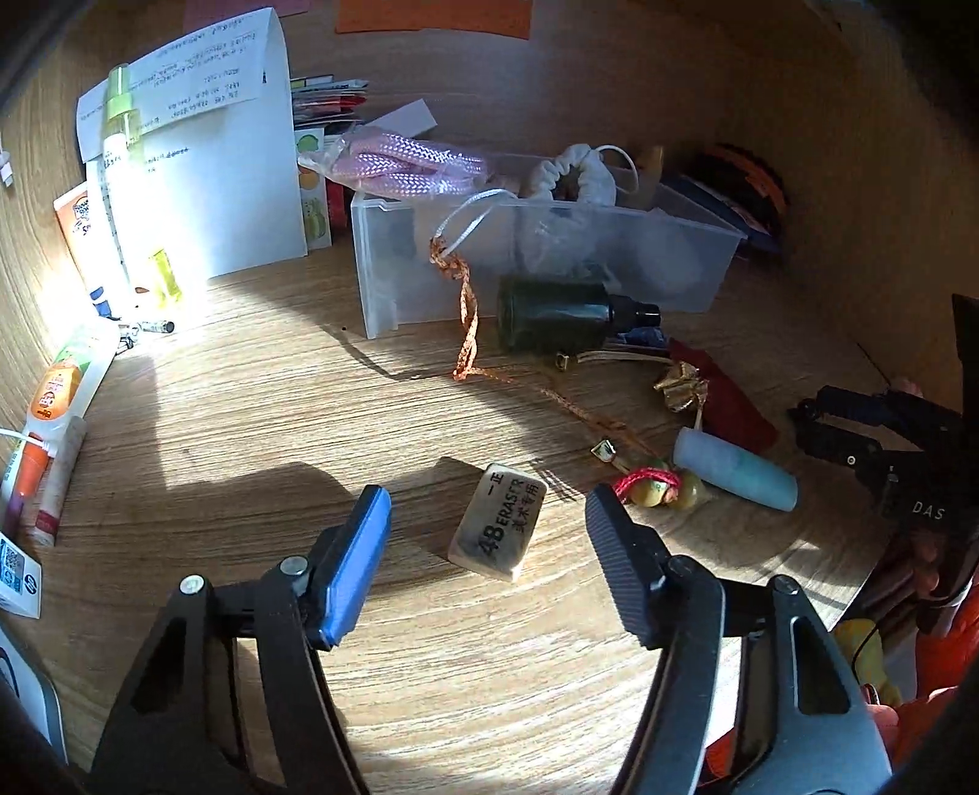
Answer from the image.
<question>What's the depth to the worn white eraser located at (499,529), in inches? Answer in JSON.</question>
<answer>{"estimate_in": 4.5}</answer>
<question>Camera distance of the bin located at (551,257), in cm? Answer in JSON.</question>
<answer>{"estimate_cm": 19.4}</answer>
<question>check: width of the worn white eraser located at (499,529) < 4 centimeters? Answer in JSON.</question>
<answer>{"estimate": true}</answer>
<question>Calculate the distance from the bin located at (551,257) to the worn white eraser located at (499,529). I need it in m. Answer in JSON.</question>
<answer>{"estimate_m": 0.146}</answer>
